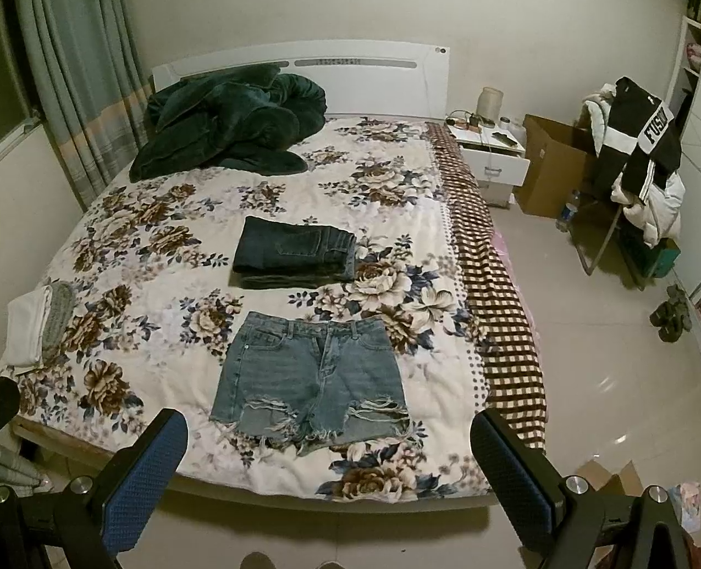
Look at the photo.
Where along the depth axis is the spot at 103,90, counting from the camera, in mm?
1283 millimetres
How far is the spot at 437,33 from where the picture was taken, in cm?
150.6 centimetres
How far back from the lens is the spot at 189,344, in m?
0.812 metres
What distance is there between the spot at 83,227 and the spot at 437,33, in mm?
2104 millimetres
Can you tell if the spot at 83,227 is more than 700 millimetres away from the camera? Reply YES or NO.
YES
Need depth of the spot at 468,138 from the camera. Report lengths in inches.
68.2 inches
